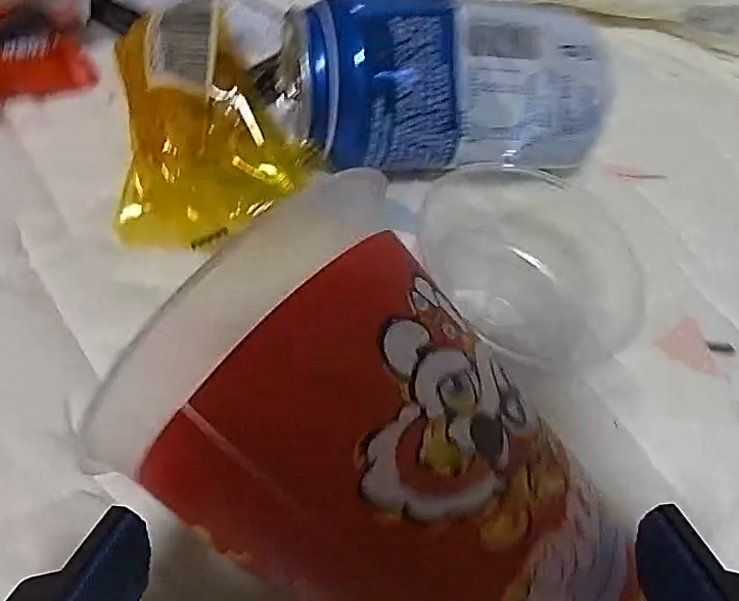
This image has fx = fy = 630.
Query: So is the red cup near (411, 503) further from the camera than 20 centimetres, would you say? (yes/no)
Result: no
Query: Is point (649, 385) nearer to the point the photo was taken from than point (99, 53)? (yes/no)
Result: yes
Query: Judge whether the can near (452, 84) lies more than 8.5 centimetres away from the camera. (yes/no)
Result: yes
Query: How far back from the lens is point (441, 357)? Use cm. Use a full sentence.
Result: Point (441, 357) lies at roughly 10.4 centimetres from the camera.
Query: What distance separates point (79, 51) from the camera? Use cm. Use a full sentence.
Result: From the lens, point (79, 51) is about 22.0 centimetres away.
